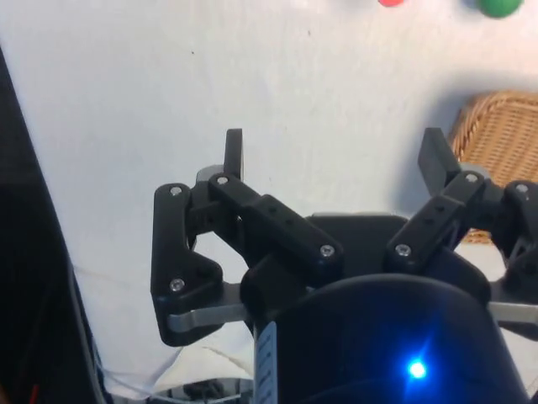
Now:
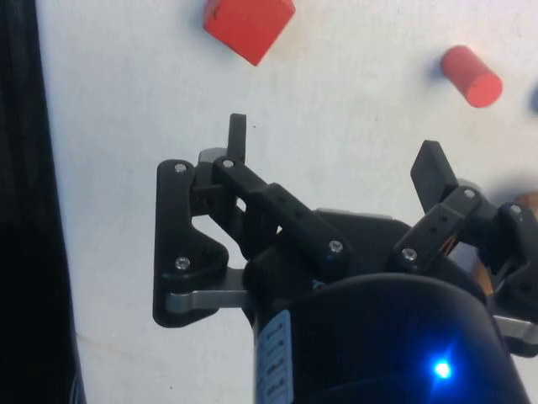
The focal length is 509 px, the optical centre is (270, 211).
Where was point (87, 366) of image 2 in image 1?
[90, 296]
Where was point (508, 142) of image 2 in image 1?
[446, 44]
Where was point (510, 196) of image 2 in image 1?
[460, 99]
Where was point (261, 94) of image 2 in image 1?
[192, 19]
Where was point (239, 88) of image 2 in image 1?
[169, 16]
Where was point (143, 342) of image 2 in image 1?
[135, 270]
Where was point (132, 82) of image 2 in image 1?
[69, 21]
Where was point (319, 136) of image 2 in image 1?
[256, 57]
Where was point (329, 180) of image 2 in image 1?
[275, 100]
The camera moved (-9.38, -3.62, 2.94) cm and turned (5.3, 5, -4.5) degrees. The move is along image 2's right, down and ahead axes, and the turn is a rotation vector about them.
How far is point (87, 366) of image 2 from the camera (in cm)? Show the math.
In image 1: (90, 296)
Lens distortion: small
Without the rotation = (90, 296) rotated by (-5.3, -5, 4.5) degrees = (26, 332)
Disparity in x = 26 - 87 = -61 px
Pixels from centre = 26 - 270 = -244 px
Depth = (focal length × move right - pixels from centre × move ahead) / disparity = (509 × (-9.38) - (-244) × 2.94) / (-61) = (-4774.42 - (-717.36)) / (-61) = -4057.06 / (-61) = 66.5 cm
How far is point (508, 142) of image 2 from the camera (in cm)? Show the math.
In image 1: (446, 44)
Lens distortion: small
Without the rotation = (446, 44) rotated by (-5.3, -5, 4.5) degrees = (404, 110)
Disparity in x = 404 - 508 = -104 px
Pixels from centre = 404 - 270 = 134 px
Depth = (focal length × move right - pixels from centre × move ahead) / disparity = (509 × (-9.38) - 134 × 2.94) / (-104) = (-4774.42 - 393.96) / (-104) = -5168.38 / (-104) = 49.7 cm
